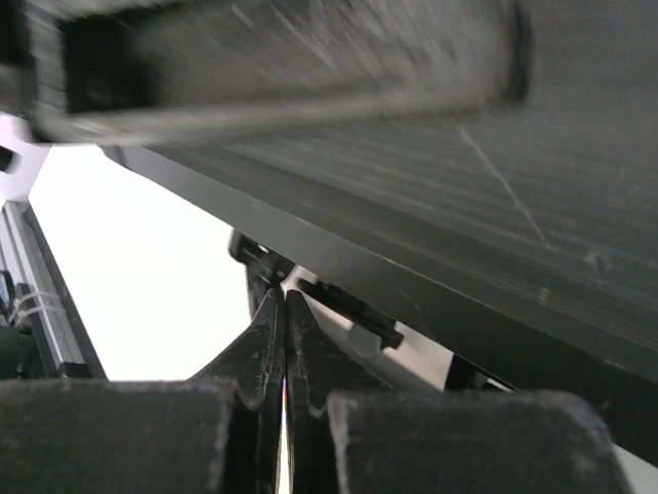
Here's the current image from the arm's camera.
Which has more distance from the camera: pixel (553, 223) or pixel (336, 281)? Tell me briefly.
Pixel (336, 281), I'd say.
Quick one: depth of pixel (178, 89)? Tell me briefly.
Approximately 83 millimeters.
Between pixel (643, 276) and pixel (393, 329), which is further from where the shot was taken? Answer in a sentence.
The more distant is pixel (393, 329).
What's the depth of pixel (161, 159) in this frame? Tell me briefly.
Approximately 165 millimeters.
